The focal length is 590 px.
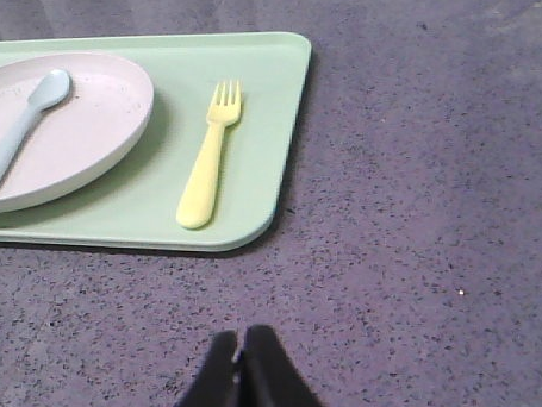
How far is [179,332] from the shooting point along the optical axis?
11.90 inches

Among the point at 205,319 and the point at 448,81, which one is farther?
the point at 448,81

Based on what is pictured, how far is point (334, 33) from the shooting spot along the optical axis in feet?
1.774

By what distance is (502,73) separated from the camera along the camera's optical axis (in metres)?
0.459

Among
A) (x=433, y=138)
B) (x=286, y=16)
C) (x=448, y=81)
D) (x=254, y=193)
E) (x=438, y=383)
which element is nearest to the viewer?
(x=438, y=383)

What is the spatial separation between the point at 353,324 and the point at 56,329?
6.21 inches

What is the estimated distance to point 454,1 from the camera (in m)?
0.563

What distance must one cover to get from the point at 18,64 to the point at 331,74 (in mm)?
267

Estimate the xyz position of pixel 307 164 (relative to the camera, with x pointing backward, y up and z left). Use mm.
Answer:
(-398, 26, -25)

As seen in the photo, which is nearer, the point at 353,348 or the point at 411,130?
the point at 353,348

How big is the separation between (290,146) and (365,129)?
0.055 m

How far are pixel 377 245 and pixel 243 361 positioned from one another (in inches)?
9.70

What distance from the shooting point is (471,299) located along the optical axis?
11.86 inches

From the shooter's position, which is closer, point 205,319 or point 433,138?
point 205,319

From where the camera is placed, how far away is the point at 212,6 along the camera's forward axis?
0.618 metres

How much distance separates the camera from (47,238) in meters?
0.350

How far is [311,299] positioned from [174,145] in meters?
0.176

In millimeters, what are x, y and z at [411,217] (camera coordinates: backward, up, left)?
(-350, -8, -82)

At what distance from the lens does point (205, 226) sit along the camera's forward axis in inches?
14.07

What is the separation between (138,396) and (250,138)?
0.685 feet

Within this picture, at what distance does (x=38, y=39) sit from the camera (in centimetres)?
56.8

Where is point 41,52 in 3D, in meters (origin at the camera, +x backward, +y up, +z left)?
(-0.569, 0.147, 0.225)

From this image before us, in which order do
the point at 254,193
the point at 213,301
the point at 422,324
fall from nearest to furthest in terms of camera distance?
the point at 422,324 → the point at 213,301 → the point at 254,193
